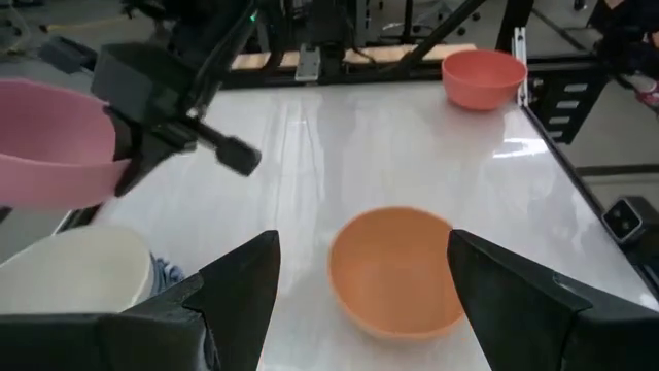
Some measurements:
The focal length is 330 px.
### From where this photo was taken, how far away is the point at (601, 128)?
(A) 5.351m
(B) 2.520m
(B)

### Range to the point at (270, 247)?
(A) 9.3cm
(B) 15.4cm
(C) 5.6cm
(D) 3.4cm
(A)

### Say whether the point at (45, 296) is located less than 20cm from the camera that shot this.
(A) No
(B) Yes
(A)

